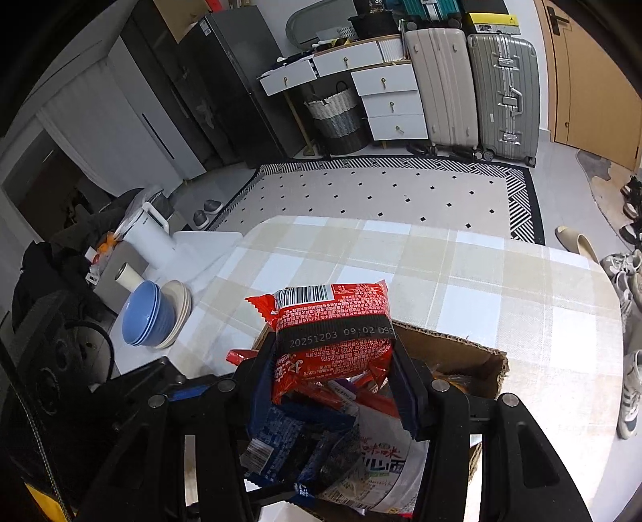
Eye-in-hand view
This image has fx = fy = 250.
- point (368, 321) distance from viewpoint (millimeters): 110
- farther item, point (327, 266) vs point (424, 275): point (327, 266)
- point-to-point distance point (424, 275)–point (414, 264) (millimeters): 25
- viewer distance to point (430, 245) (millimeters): 353
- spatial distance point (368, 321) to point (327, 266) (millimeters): 296
